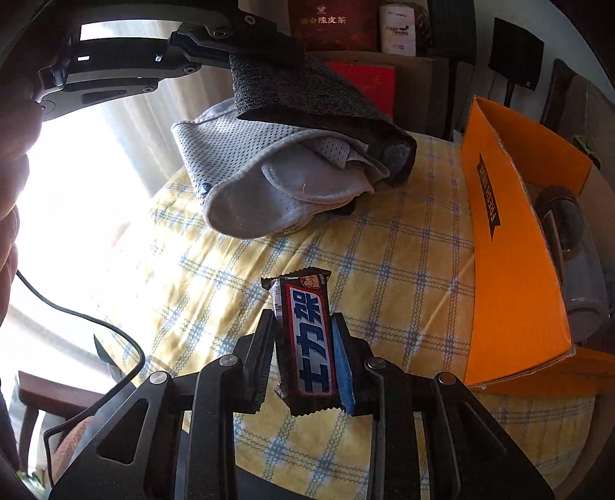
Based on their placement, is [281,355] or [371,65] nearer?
[281,355]

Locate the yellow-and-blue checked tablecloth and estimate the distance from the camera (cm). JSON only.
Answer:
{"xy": [384, 269], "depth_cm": 16.7}

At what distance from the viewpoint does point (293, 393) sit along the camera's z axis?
3.49 inches

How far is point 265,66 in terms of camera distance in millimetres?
83

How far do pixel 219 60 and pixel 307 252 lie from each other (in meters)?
0.145

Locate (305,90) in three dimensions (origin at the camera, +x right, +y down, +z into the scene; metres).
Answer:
(0.002, -0.077, 0.092)

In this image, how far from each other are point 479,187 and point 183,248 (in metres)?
0.280

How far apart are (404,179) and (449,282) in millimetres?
115

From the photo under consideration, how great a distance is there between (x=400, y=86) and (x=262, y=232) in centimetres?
59.6

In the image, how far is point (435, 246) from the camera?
0.172 m

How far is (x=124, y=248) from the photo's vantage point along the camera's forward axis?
0.225 meters

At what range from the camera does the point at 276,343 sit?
0.104 meters

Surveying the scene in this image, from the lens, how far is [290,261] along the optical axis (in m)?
0.180

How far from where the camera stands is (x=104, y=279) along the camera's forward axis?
203 millimetres

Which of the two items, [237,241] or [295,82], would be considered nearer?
[295,82]

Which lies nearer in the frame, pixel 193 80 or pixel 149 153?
pixel 193 80

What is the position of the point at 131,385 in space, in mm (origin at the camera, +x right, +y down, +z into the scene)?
(-136, 104, 132)

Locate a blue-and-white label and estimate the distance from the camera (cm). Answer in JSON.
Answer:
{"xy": [307, 346], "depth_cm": 10.0}

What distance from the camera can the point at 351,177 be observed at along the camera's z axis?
0.159 m
